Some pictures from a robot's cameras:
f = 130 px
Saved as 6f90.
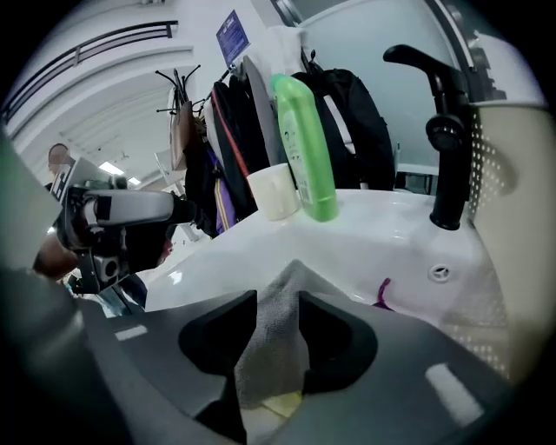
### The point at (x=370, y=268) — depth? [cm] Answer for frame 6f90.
15.7 centimetres

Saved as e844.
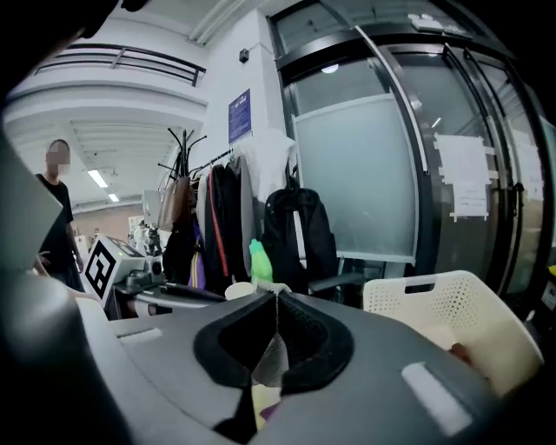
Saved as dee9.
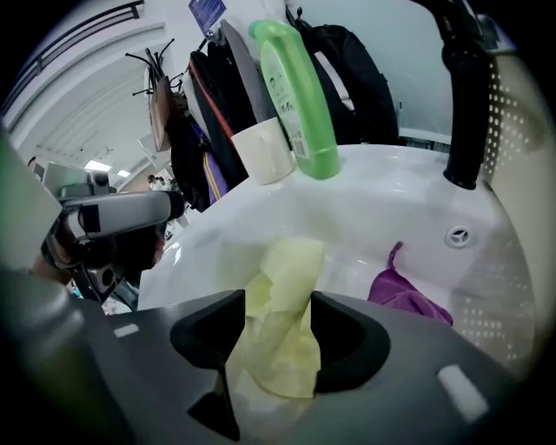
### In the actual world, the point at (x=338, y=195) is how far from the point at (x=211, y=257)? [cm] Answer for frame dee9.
18.2 centimetres

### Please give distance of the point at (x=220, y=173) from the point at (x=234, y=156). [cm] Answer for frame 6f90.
12.6 centimetres

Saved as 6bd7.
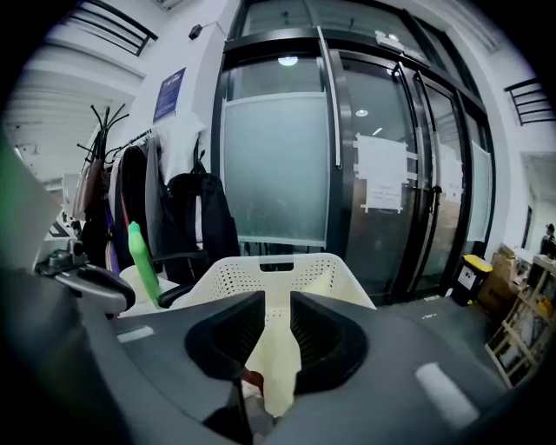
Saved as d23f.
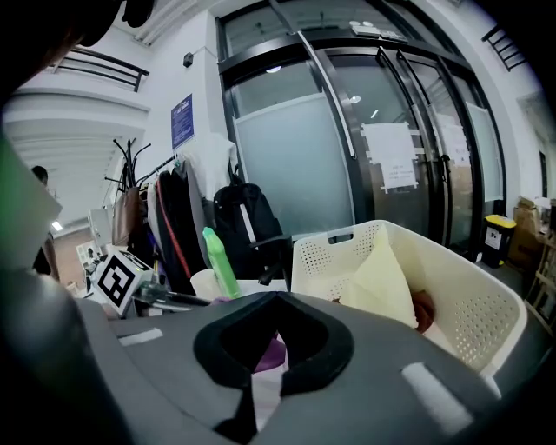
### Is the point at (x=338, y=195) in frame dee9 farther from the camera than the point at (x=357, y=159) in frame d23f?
No

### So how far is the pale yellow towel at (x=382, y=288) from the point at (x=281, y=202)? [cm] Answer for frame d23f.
104.5 centimetres

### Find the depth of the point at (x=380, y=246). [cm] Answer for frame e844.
82.9 centimetres

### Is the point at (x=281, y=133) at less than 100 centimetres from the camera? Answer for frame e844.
Yes

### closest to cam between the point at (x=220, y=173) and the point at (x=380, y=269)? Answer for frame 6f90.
The point at (x=380, y=269)

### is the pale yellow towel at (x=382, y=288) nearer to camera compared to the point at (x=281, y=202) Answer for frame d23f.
Yes

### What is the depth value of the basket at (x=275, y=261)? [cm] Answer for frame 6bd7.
26.4 centimetres

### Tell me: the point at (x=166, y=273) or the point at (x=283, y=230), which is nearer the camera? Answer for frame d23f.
The point at (x=166, y=273)

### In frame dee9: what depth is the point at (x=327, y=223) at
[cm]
16.6 centimetres

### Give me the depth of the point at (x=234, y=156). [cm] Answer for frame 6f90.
56.4 centimetres

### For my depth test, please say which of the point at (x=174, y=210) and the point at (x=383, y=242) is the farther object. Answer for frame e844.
The point at (x=383, y=242)

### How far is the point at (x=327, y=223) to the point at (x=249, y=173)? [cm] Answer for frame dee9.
15.8 centimetres

